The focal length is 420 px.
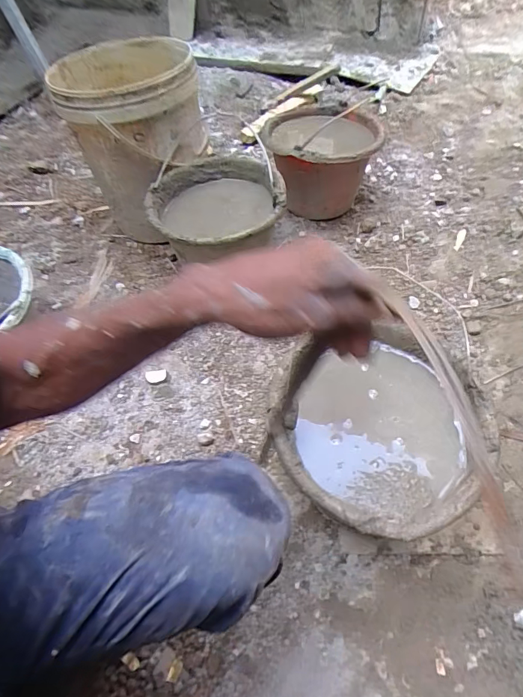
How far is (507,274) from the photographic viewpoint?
0.95m

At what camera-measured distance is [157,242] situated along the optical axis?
1.09 meters

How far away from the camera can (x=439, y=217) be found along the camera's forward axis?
1.10 m

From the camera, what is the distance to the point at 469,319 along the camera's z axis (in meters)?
0.91

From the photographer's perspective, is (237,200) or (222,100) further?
(222,100)

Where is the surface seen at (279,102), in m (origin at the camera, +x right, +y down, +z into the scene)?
(0.063, -0.873, 1.478)

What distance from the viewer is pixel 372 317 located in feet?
1.04

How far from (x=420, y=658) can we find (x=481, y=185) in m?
1.15

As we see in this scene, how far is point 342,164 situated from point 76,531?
905mm

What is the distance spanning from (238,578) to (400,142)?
1.39 metres

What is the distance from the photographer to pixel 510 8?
1982mm

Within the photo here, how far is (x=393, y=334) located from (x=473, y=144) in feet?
3.28

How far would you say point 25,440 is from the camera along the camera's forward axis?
30.78 inches

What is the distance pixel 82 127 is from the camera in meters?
0.86

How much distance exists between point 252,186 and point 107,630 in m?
0.87

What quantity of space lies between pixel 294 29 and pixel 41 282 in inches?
64.86

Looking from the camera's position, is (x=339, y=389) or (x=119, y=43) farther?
(x=119, y=43)

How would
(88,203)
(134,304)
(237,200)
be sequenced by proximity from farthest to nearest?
1. (88,203)
2. (237,200)
3. (134,304)

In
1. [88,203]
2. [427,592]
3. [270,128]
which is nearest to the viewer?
[427,592]

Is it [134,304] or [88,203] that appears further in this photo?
[88,203]

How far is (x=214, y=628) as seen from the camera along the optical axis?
33.0 cm

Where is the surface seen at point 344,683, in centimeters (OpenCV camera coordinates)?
(10.5, 42.5, 52.9)

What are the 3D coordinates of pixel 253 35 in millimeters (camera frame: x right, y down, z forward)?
(-31, -1286, 1710)
